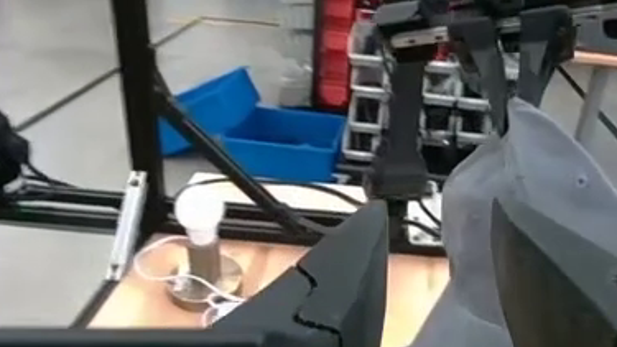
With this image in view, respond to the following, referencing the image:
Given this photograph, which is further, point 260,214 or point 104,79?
point 104,79

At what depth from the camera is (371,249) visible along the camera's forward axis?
8.0 cm

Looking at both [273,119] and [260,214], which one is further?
[273,119]

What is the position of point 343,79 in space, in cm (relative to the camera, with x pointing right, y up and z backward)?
(19.6, 51.6, -288.9)

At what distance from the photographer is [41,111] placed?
3.390 metres

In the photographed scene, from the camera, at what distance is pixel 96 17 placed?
5.157 m

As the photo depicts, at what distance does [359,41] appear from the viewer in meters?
2.563

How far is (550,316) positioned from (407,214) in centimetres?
76.8

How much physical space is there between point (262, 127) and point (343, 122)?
0.437 m

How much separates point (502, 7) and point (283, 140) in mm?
2551

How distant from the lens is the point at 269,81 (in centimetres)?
369.6

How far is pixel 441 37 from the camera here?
35.9cm

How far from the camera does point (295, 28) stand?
9.712 feet

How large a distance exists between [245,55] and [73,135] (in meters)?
1.494

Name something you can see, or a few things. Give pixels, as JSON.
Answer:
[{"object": "hat", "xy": [476, 237]}]

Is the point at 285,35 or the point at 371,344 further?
the point at 285,35

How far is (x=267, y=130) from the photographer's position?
9.403 ft

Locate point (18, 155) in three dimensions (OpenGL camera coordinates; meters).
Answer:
(-0.439, 0.031, -0.884)
